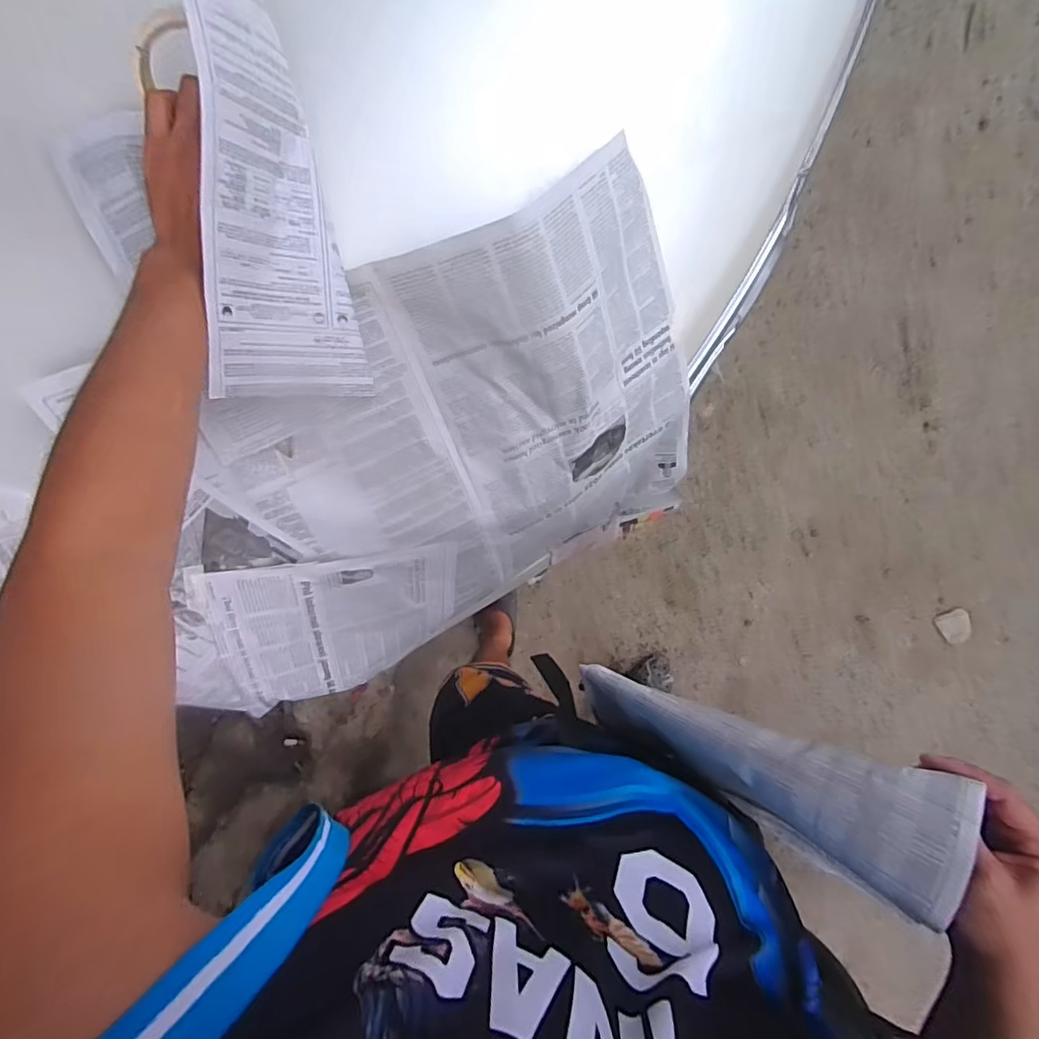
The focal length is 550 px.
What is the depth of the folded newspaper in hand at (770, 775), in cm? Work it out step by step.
Endpoints: (588, 705), (982, 827)
Real size ≈ 33.6 cm
Apparent size = √((982 - 588)² + (827 - 705)²) = 412 px
Distance = focal length · real size / apparent size = 550 · 33.6 / 412 = 44.9 cm
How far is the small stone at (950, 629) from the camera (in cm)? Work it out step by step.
Endpoints: (933, 624), (972, 625)
Real size ≈ 10.2 cm
Apparent size = √((972 - 933)² + (625 - 624)²) = 39 px
Distance = focal length · real size / apparent size = 550 · 10.2 / 39 = 143.8 cm
